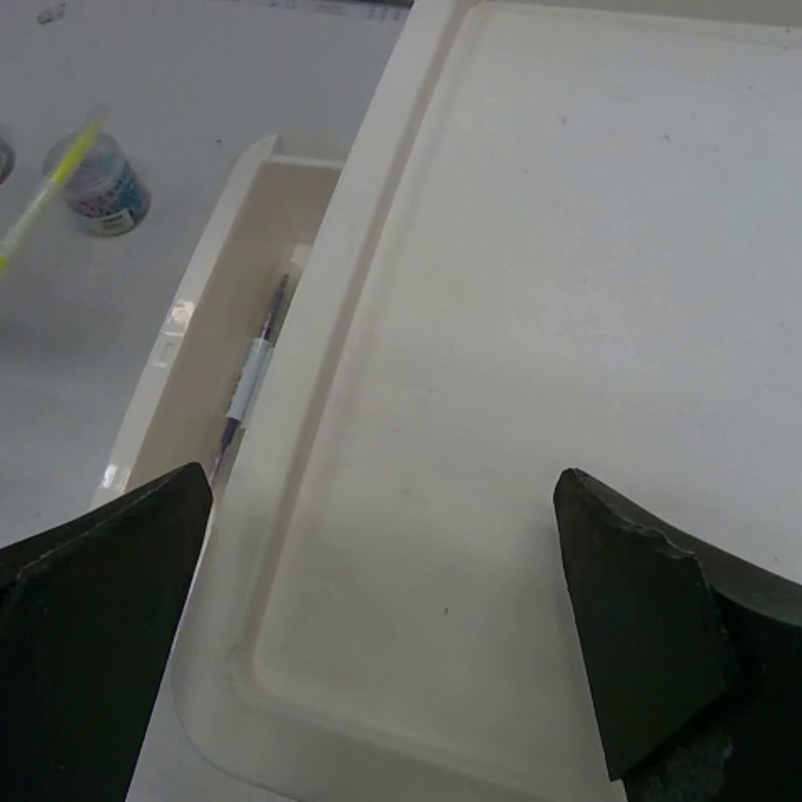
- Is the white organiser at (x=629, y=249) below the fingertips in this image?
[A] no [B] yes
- [A]
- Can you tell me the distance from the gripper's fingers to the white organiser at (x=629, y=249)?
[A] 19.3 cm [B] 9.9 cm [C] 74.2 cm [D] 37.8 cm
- [B]
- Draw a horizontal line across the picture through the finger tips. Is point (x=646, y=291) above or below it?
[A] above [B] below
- [A]
